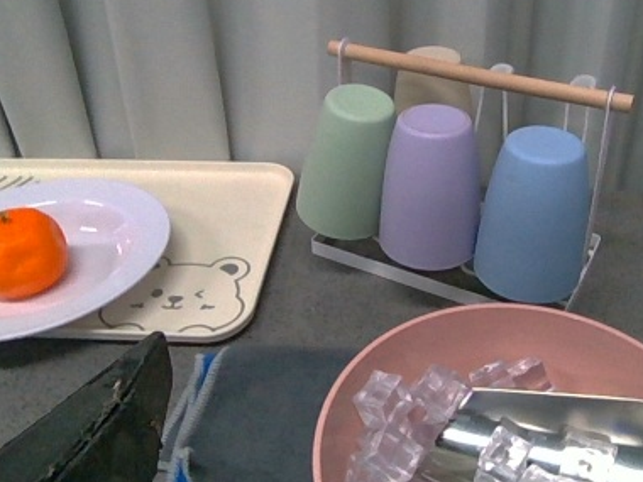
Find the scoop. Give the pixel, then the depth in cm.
(x=545, y=462), 31.5 cm
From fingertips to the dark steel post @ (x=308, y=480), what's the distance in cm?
Dark steel post not found.
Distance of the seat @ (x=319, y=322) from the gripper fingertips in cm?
No seat visible.
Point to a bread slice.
No bread slice visible.
